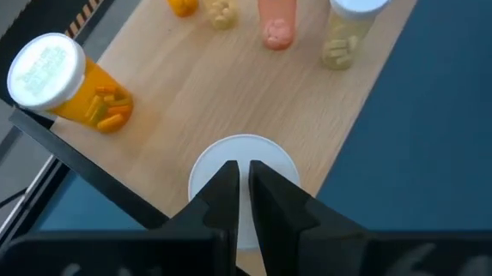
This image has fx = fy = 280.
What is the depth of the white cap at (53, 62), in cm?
15.4
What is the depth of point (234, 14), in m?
0.205
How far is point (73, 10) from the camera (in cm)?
166.1
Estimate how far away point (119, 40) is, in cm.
23.2
